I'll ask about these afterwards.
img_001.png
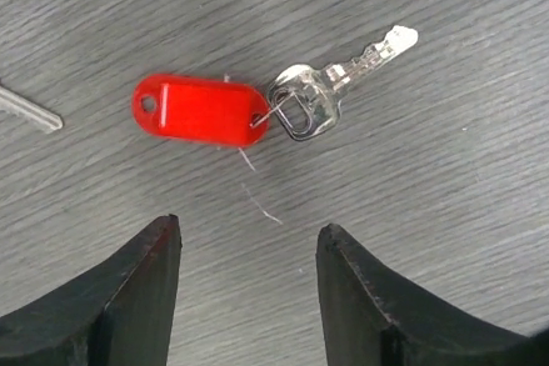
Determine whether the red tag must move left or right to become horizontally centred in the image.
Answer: Right.
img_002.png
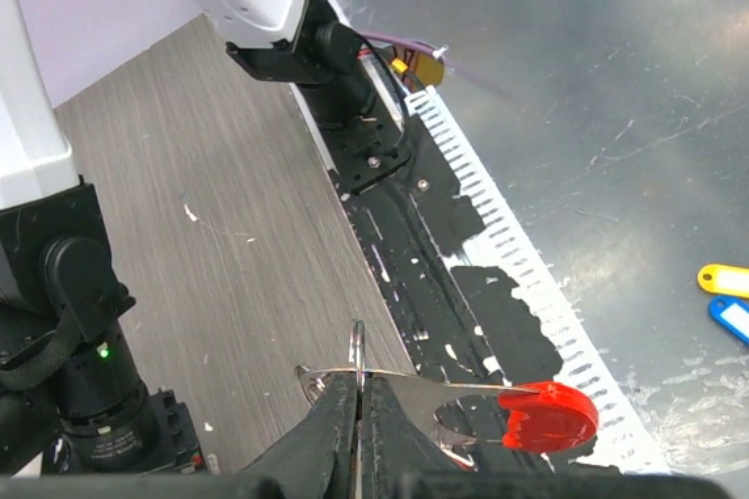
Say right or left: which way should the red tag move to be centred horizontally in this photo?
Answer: Left.
